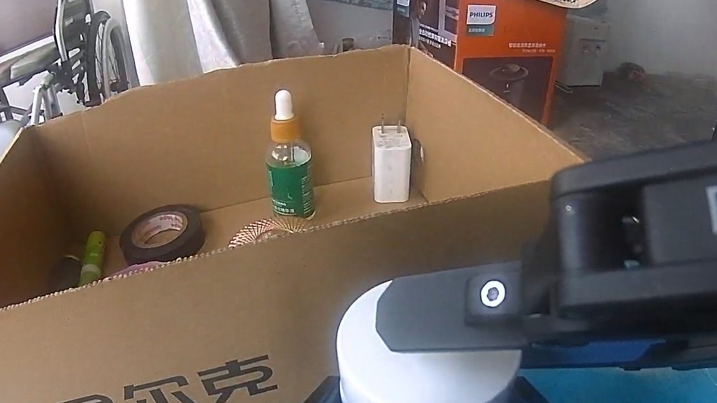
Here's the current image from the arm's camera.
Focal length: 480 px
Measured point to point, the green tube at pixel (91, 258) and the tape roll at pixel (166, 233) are 0.06 meters apart.
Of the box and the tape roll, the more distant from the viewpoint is the tape roll.
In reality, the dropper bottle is 0.03 meters wide.
